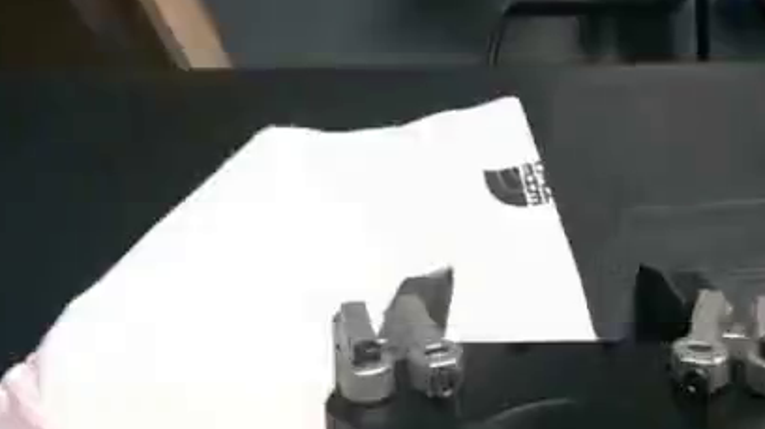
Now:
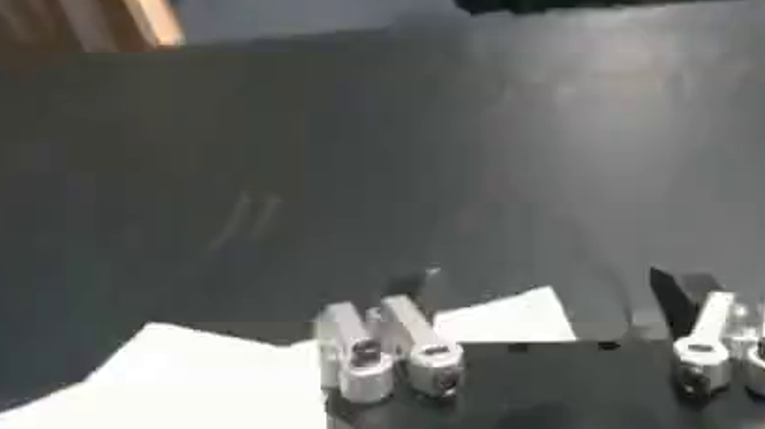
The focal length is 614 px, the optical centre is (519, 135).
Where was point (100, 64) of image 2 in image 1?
[26, 104]
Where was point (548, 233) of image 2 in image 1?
out of view
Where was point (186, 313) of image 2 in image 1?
out of view
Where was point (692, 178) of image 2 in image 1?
out of view
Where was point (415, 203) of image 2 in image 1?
out of view
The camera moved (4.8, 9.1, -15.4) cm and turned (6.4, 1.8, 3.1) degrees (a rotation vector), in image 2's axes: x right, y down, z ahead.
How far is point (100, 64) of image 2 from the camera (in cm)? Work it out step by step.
Match in image 1: (26, 104)
Lens distortion: too large to triangulate
Estimated depth ≈ 48.2 cm
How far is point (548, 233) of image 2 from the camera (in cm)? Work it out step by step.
Match in image 1: out of view, so can't triangulate
Estimated depth ≈ 28.8 cm
